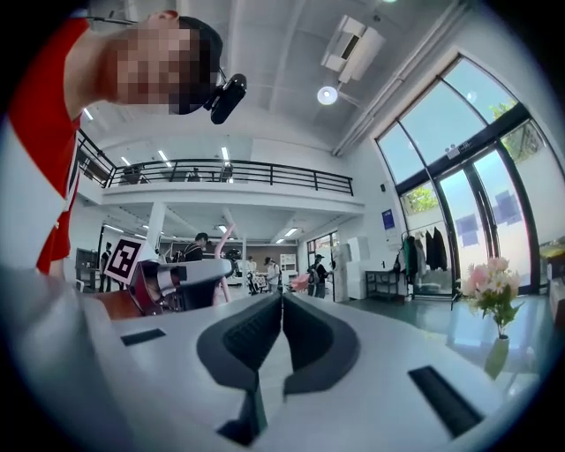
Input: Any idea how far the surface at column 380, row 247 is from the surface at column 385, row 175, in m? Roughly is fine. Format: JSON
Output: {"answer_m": 1.97}
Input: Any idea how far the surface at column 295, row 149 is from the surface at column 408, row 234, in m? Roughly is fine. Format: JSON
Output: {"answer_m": 4.18}
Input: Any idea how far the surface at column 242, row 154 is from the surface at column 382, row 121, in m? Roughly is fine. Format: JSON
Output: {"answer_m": 5.56}
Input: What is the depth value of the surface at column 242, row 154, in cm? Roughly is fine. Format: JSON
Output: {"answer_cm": 555}
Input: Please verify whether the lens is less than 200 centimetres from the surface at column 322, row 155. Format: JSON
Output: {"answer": false}
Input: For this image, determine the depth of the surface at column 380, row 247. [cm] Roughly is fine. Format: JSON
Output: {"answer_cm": 313}
